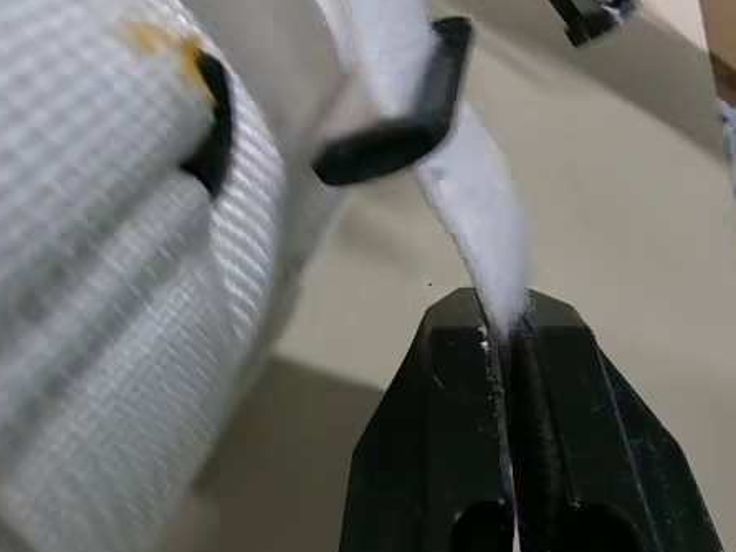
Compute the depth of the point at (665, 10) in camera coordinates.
25.8 centimetres
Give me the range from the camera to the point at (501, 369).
7.9 centimetres
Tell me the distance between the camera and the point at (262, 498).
9.1 centimetres
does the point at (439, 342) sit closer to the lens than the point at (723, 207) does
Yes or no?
Yes
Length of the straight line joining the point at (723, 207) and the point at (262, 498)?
17.5 centimetres
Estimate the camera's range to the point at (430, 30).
7.3 centimetres
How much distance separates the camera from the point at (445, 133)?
6.8 centimetres
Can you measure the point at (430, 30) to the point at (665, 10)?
23.4 centimetres
